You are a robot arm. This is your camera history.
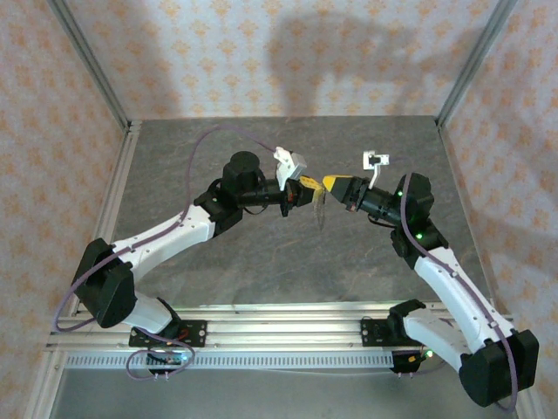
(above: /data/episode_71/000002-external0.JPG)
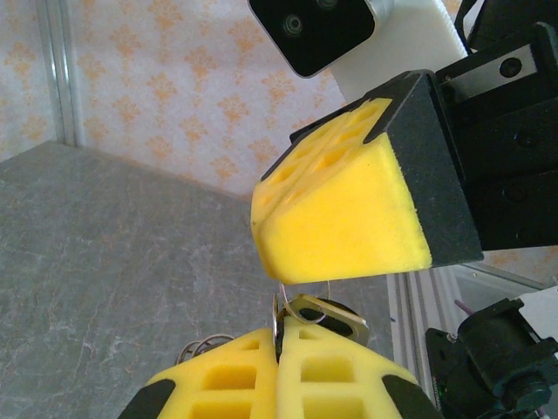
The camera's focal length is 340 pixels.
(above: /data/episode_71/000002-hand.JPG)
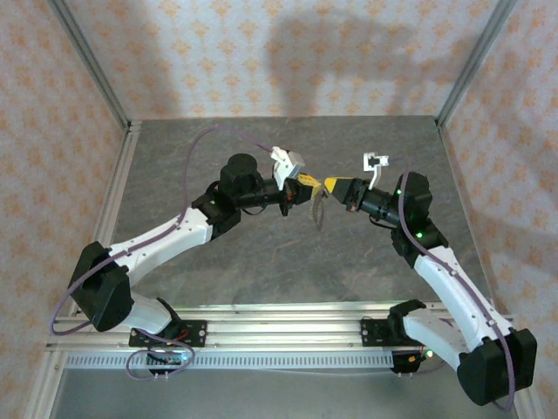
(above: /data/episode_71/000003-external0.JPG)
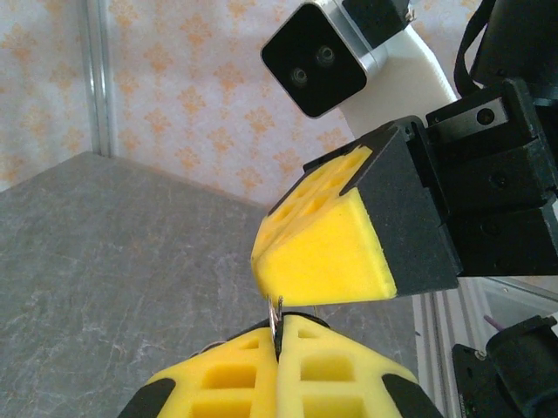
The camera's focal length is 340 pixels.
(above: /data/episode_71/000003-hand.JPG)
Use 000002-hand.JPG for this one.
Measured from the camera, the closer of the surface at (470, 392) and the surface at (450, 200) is the surface at (450, 200).
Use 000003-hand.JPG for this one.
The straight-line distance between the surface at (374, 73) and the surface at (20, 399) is 17 inches.
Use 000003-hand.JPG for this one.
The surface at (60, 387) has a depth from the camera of 14 inches.
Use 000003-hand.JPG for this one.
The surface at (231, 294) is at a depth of 19 inches.
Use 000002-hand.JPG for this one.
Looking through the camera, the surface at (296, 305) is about 4 inches away.
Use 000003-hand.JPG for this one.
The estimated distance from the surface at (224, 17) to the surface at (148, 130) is 11 inches.
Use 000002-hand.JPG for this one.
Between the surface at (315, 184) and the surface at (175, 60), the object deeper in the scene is the surface at (175, 60).
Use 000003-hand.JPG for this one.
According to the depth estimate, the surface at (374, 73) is 6 inches from the camera.
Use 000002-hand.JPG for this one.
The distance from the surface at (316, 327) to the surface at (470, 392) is 15 inches.
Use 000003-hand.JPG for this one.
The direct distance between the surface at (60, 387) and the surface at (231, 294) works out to 9 inches.
